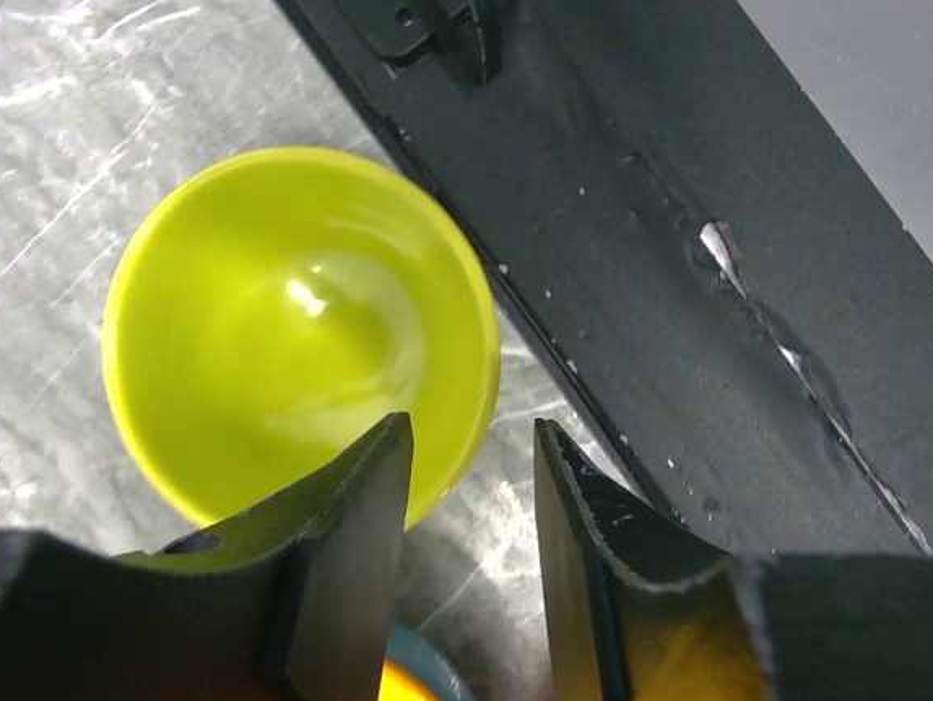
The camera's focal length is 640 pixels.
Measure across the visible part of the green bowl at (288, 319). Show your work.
True span ≈ 11.3 cm
Opposite edges: (101, 335), (499, 338)
Span in pixels = √((499 - 101)² + (338 - 335)²) = 398 px
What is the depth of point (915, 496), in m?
0.210
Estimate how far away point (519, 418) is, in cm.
22.6
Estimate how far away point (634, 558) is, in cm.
7.2
